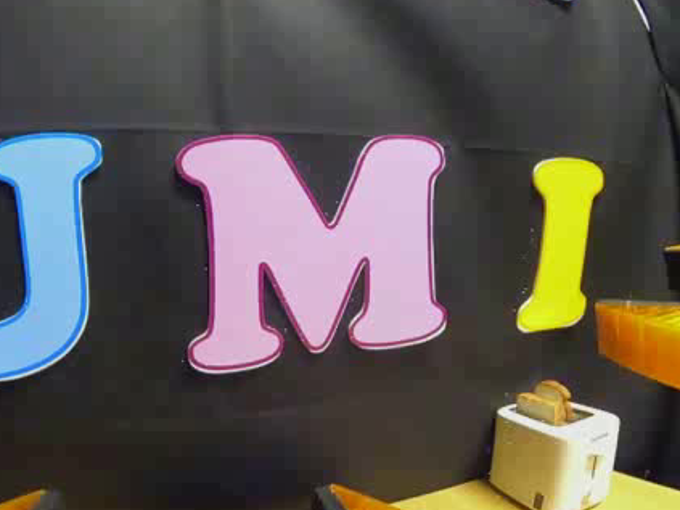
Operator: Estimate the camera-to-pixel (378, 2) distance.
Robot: 682 mm.
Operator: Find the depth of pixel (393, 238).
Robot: 669 mm.
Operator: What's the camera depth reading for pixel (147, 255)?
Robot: 548 mm.
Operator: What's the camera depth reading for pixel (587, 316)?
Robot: 838 mm.
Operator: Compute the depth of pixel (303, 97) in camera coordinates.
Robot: 625 mm.
